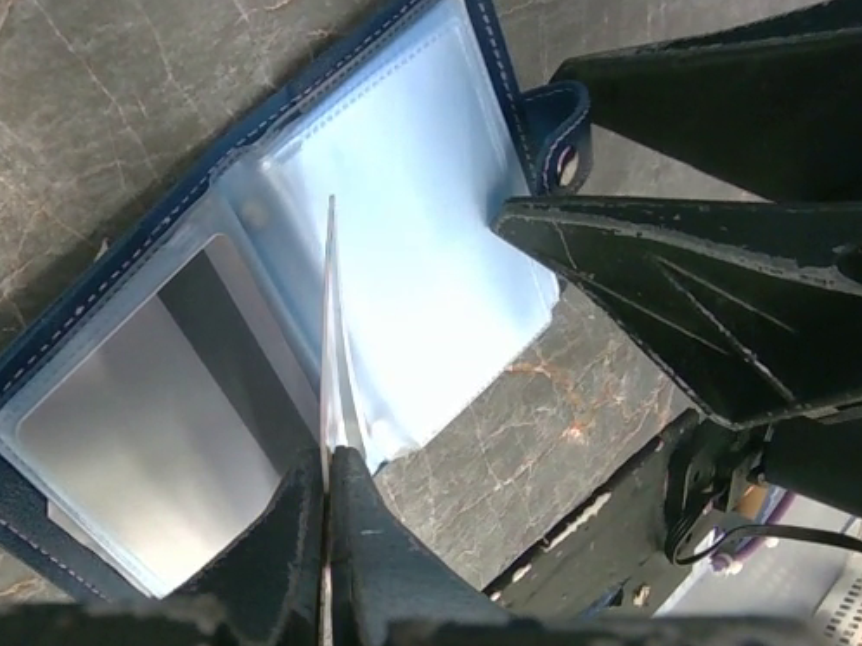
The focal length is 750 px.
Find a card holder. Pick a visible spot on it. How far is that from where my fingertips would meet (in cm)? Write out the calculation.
Where the fingertips would meet: at (327, 466), depth ≈ 14.9 cm
Card holder: at (108, 452), depth ≈ 14.8 cm
Forward = object depth − fingertip depth = 14.8 − 14.9 = -0.1 cm
Right of the fingertips ≈ -4.4 cm
Down from the fingertips ≈ -0.3 cm
Straight-line distance = √(forward² + right² + down²) = √((-0.1)² + (-4.4)² + (-0.3)²) = 4.4 cm
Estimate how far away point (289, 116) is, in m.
0.155
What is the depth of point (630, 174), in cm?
25.6
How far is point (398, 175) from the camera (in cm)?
16.7
